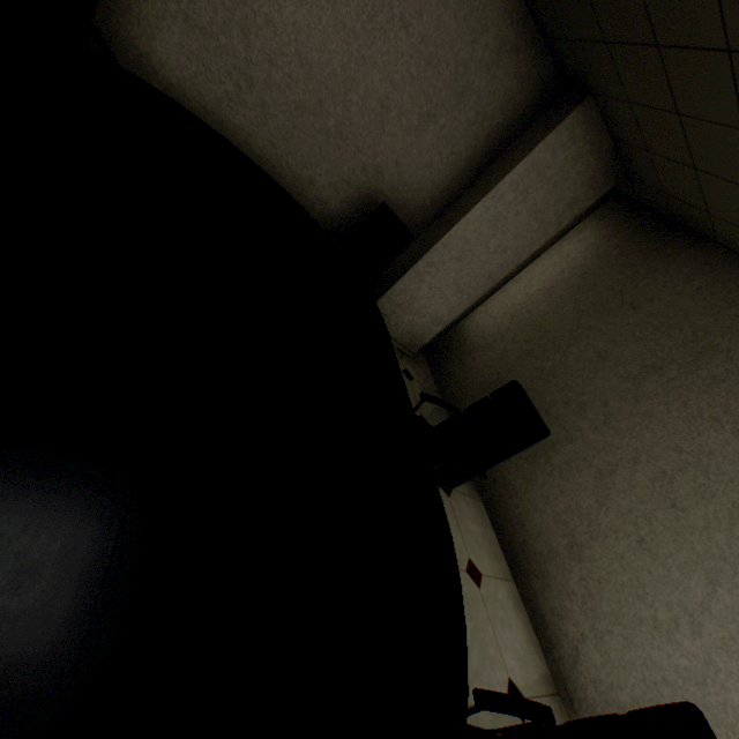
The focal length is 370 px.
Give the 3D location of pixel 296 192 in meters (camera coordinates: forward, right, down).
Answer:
(3.75, -0.74, -1.80)

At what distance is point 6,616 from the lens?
0.56 m

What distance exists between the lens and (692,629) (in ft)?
7.81

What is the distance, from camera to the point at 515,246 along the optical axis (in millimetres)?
4105

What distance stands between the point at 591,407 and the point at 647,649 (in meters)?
1.81

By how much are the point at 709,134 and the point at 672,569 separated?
2.91 meters

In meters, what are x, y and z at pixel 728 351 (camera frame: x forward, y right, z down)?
(2.88, 2.79, -0.14)

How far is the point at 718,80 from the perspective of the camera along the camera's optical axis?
2.02m

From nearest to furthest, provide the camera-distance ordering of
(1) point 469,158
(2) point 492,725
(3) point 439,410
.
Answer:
(2) point 492,725
(1) point 469,158
(3) point 439,410

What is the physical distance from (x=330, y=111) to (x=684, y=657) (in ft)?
16.0

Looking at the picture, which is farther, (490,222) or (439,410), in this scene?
(439,410)

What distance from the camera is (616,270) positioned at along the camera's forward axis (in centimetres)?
384

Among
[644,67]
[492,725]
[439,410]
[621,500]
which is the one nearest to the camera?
[492,725]

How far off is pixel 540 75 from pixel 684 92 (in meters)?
1.52

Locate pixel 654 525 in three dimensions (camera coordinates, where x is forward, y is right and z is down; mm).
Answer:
(2740, 2111, 1160)

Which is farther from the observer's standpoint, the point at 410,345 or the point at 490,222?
the point at 410,345

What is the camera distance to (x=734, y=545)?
2.41 meters

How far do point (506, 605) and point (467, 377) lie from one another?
2.50 m

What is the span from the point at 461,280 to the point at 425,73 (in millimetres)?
1967

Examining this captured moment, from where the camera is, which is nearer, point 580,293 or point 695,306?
point 695,306

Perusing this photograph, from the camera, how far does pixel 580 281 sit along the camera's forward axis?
4.10m

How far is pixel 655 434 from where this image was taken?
117 inches

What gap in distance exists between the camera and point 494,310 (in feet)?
15.9
